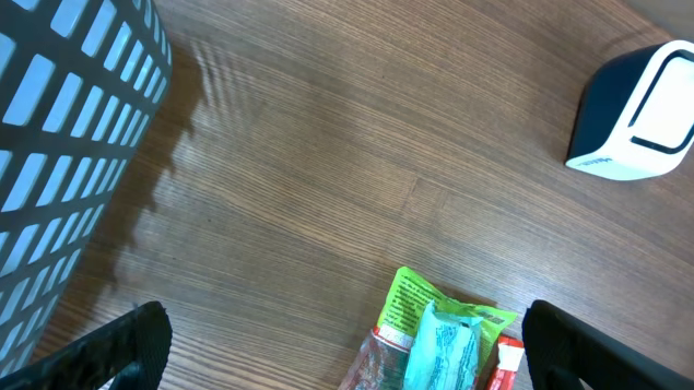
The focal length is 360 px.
The spot at pixel (467, 123) lies at roughly fourteen inches from the camera.
Of the two, the spot at pixel (539, 175) and the spot at pixel (196, 370), the one nearest the camera is the spot at pixel (196, 370).
The range from the camera to the spot at pixel (27, 149) is six inches.
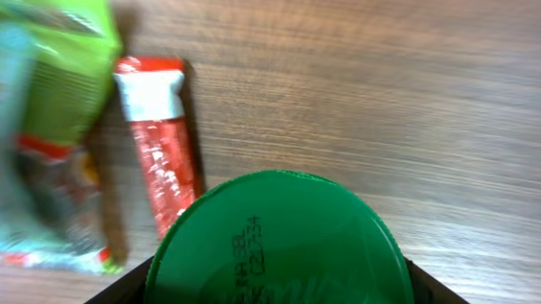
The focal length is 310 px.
The spot at pixel (290, 182) lies at roughly three inches from the camera.
Of the two, the spot at pixel (69, 231) and the spot at pixel (35, 49), the one nearest the camera is the spot at pixel (35, 49).
The range from the camera to the spot at pixel (311, 246) is three inches.
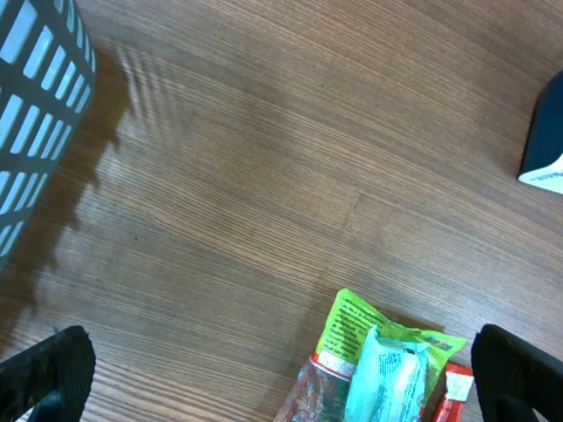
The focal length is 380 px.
The spot at pixel (293, 164) lies at roughly fourteen inches from the camera.
Of the two, the spot at pixel (197, 308) and the spot at pixel (562, 226), the one nearest the camera is the spot at pixel (197, 308).
The range from the camera to the spot at pixel (469, 162) is fifteen inches.
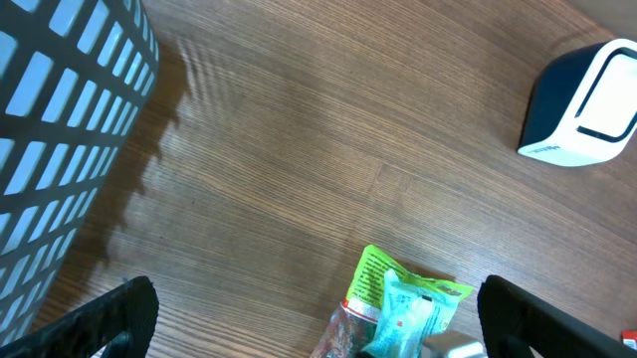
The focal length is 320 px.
The spot at pixel (305, 97) lies at roughly thirteen inches from the camera.
Of the two, the spot at pixel (619, 224) and the spot at pixel (49, 81), the one nearest the camera is the spot at pixel (49, 81).
The range from the camera to the spot at pixel (355, 134) is fourteen inches.
